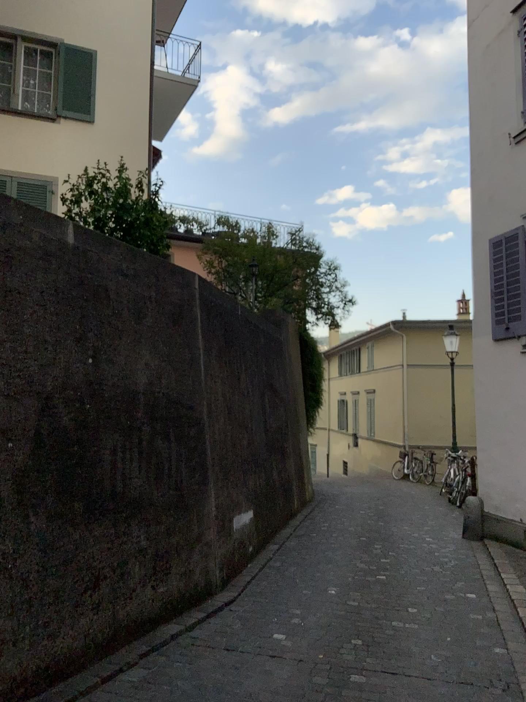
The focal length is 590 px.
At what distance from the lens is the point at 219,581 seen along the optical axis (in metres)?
4.98

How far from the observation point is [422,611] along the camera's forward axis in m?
4.61

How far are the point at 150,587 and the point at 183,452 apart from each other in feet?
3.48

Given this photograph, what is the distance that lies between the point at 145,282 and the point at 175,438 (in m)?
1.25

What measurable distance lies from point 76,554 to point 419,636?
7.94ft

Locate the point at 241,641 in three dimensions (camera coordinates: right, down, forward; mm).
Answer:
(-153, 1946, 3914)

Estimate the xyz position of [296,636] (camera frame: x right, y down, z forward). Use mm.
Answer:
(218, 1966, 4031)

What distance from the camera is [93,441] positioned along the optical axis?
3.71m

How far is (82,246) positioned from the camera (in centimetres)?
385

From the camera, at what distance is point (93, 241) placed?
399 centimetres

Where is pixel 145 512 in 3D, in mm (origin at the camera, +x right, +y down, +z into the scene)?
(-842, 1160, 4168)

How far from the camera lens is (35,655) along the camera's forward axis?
304cm

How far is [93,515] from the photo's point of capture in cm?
364

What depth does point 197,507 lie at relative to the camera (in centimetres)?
485

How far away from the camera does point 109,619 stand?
3.64 meters
